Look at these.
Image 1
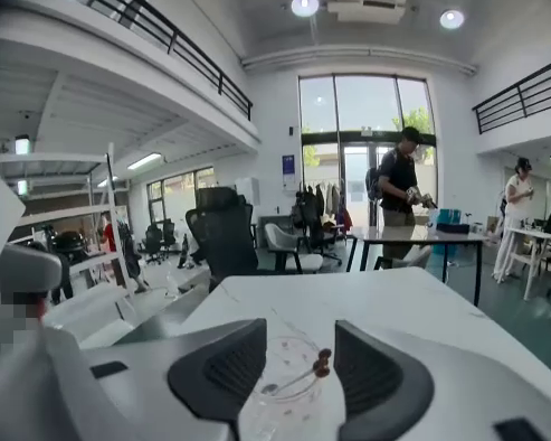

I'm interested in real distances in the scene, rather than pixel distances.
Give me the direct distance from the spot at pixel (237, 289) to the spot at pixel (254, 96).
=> around 16.6 ft
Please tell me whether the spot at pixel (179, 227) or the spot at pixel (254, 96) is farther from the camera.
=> the spot at pixel (179, 227)
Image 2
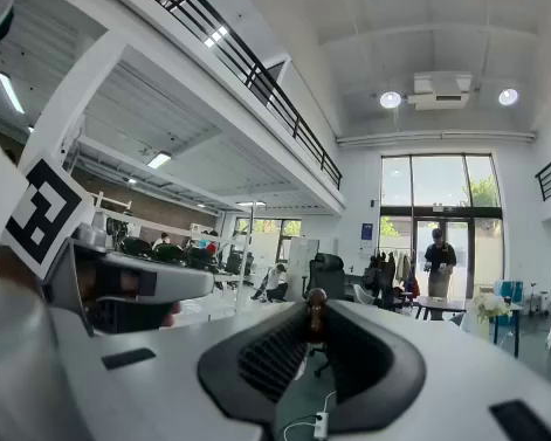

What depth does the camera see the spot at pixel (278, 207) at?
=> around 20.7 ft
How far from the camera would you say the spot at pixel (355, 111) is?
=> around 15.3 ft
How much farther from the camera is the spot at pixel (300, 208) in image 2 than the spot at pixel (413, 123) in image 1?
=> 8.6 ft
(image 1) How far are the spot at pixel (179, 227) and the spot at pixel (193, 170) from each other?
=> around 5.9 ft
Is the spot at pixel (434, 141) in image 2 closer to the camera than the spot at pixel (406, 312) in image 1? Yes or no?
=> no
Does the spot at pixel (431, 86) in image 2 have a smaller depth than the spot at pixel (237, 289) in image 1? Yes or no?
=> no
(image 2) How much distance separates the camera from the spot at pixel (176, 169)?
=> around 13.5 ft
